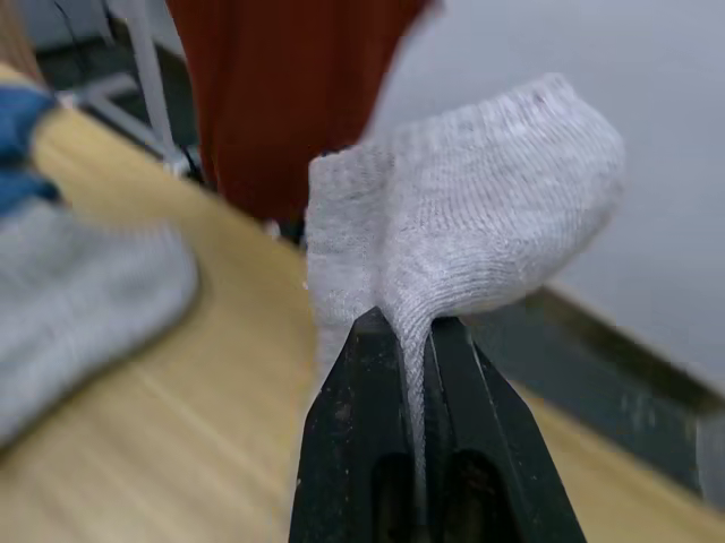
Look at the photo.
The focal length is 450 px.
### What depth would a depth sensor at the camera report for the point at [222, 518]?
It's roughly 17.9 cm from the lens.

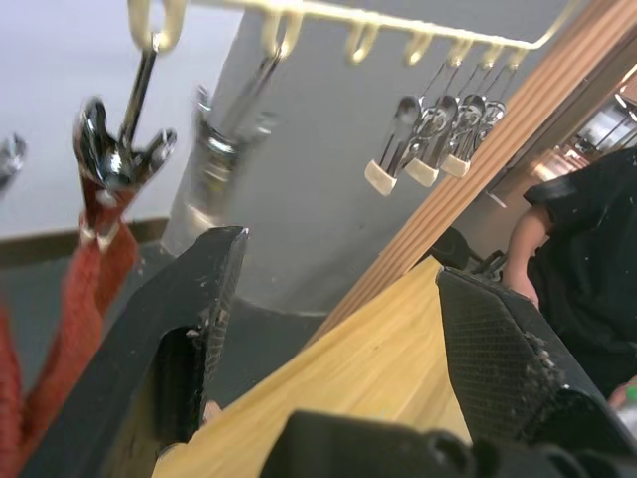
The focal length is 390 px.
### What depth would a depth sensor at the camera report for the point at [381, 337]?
It's roughly 42.0 cm from the lens.

